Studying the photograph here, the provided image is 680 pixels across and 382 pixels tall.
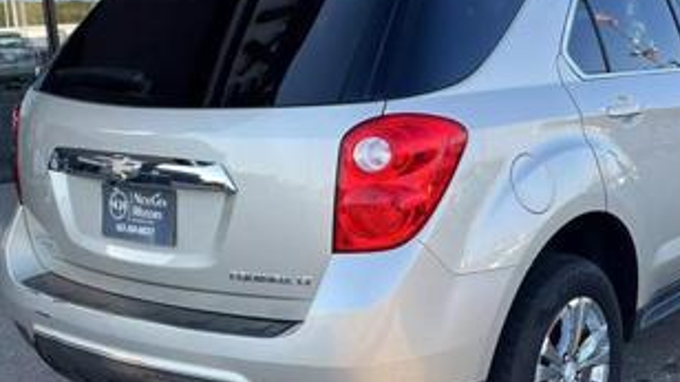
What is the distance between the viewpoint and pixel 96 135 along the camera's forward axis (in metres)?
3.28

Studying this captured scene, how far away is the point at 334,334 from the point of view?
276 cm

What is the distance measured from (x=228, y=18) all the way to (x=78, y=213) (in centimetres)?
78

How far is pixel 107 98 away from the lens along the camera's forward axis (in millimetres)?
3352

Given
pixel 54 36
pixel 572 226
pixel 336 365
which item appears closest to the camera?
pixel 336 365

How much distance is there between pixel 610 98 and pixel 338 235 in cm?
123

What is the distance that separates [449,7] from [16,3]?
7903 mm

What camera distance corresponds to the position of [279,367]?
2.81 metres

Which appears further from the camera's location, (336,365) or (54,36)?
(54,36)

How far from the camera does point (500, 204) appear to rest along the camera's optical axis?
117 inches

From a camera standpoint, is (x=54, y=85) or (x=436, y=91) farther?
(x=54, y=85)

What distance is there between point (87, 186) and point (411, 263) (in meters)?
1.13

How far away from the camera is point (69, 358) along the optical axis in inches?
133

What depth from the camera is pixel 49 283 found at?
11.5ft

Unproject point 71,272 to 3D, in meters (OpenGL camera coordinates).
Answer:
(-0.85, -0.26, -3.47)

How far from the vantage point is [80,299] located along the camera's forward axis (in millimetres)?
3350

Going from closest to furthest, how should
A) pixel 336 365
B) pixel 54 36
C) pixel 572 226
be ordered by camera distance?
pixel 336 365
pixel 572 226
pixel 54 36

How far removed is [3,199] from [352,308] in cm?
705

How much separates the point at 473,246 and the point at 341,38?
27.1 inches

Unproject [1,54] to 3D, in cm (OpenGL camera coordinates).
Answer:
(-312, 126, -1018)

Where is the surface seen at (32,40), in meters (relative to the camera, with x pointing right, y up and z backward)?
(-2.89, 1.41, -10.34)

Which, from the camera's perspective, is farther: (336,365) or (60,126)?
(60,126)

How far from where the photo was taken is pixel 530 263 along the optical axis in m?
3.08
